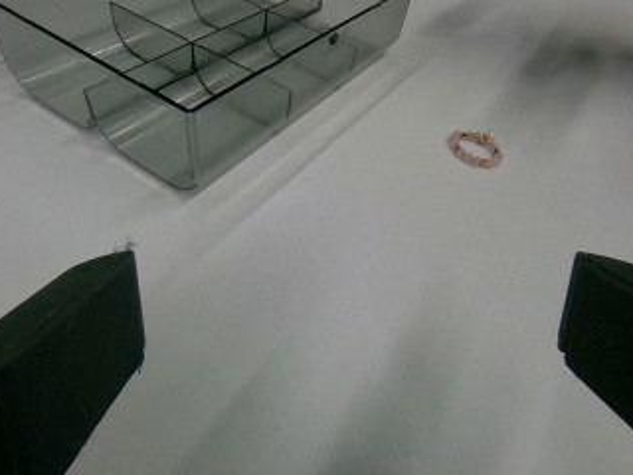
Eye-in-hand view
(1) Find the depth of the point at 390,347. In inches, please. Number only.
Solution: 5.9
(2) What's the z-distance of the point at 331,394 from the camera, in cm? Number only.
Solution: 13.7
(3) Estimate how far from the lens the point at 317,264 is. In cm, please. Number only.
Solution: 16.9
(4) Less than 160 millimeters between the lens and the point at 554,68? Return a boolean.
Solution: false
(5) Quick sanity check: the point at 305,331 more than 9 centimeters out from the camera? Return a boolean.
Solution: true
